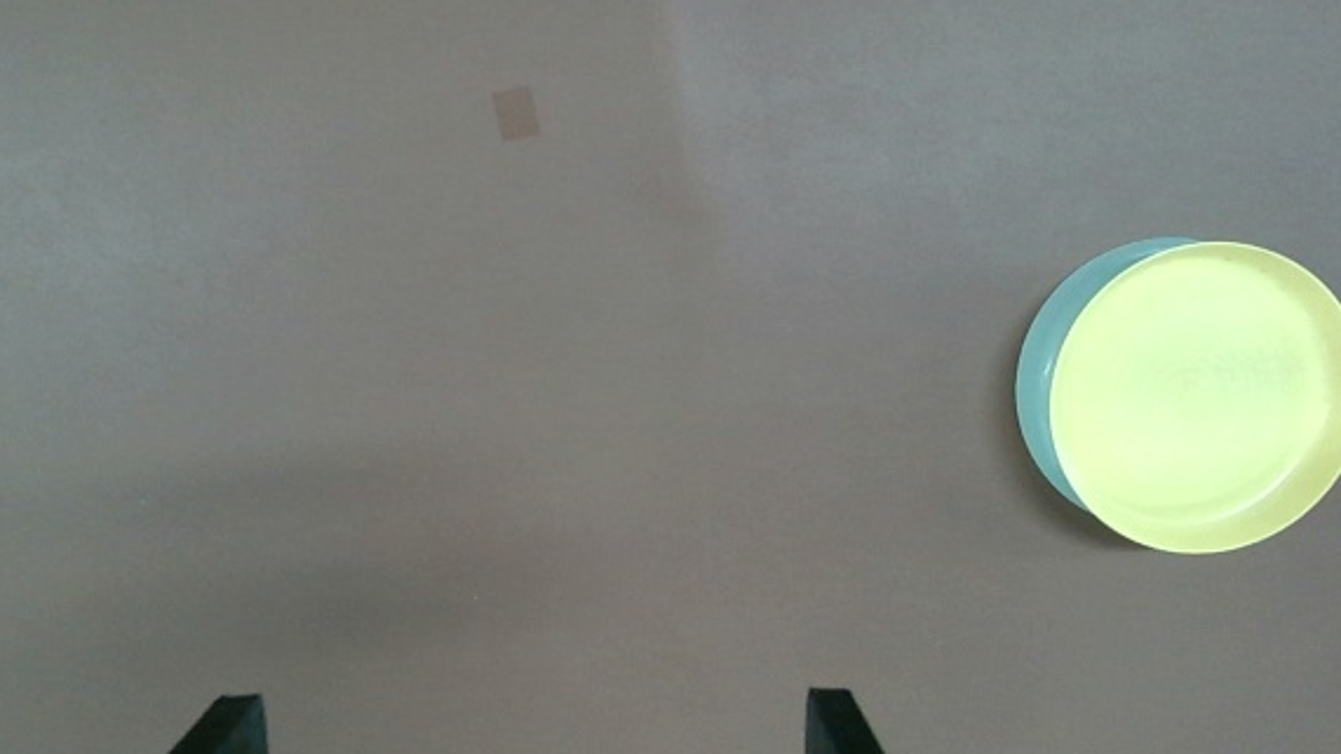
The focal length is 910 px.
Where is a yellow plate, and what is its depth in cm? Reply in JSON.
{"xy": [1196, 377], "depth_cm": 54.7}
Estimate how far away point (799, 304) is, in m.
0.557
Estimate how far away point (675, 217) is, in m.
0.552
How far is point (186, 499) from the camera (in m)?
0.576
